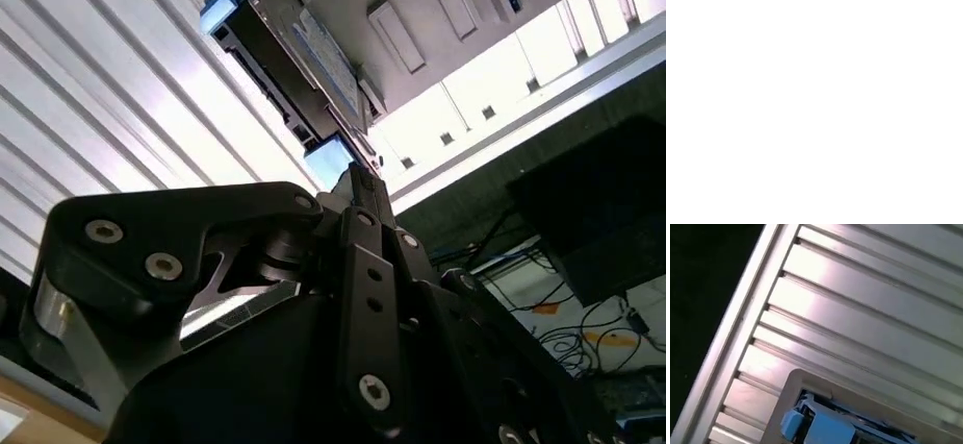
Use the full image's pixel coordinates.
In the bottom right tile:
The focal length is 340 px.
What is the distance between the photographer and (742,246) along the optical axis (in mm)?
1193

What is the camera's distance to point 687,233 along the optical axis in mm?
1199

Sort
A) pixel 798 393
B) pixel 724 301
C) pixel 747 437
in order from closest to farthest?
pixel 798 393
pixel 747 437
pixel 724 301

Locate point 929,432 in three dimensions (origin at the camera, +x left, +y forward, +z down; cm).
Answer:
(-11.8, 35.2, 10.3)

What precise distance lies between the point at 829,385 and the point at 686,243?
103.5cm

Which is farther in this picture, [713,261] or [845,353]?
[713,261]

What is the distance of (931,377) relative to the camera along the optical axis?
36.1 centimetres

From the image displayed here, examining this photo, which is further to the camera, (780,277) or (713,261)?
(713,261)

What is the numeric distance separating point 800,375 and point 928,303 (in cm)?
15.7

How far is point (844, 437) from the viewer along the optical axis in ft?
0.663

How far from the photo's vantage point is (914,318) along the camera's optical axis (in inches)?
14.37

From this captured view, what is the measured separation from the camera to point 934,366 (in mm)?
361

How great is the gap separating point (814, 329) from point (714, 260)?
3.054 ft

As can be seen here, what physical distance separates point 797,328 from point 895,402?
132mm

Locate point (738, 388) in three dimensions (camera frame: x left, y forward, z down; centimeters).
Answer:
(8.4, 36.0, 5.9)

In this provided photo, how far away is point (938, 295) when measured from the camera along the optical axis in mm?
367

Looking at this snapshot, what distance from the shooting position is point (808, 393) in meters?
0.315

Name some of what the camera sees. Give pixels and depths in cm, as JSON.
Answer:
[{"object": "disk", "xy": [883, 441], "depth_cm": 21.3}]
